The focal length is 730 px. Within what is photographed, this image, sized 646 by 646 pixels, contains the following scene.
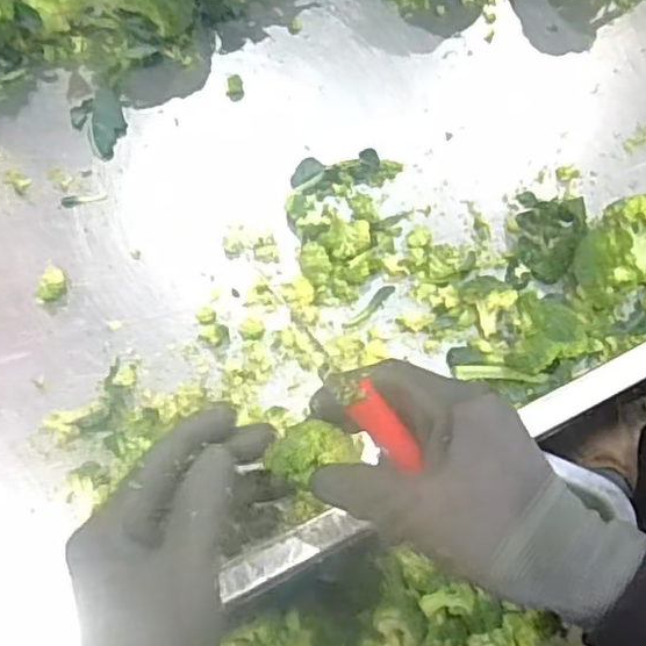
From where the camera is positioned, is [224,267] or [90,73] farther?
[90,73]

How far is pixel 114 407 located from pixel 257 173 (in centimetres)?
21.4

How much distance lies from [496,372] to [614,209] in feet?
0.507

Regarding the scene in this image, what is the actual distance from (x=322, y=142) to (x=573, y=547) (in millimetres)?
394

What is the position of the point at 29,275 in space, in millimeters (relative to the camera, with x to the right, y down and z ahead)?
(-214, -35, 551)

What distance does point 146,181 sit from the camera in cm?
58.4

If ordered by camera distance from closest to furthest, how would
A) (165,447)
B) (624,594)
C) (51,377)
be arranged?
(624,594) → (165,447) → (51,377)

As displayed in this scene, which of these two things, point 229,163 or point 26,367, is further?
point 229,163

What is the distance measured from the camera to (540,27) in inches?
25.60

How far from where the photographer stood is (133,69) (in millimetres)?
621

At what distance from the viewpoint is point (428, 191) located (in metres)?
0.581

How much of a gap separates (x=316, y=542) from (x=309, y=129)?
0.340m

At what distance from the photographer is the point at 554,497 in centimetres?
32.1

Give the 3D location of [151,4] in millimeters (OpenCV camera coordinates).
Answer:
(-137, -258, 601)

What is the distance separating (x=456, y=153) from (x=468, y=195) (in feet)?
0.135

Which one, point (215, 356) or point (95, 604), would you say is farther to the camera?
point (215, 356)

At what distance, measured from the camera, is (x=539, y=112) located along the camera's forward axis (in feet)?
1.998

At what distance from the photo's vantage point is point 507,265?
0.548 m

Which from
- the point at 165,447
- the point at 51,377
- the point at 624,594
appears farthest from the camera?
the point at 51,377

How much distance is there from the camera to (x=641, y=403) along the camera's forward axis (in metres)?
0.925

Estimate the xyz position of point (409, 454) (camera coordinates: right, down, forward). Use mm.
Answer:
(40, 60, 335)

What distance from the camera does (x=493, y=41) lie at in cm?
64.8

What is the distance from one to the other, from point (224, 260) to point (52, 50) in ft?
0.836
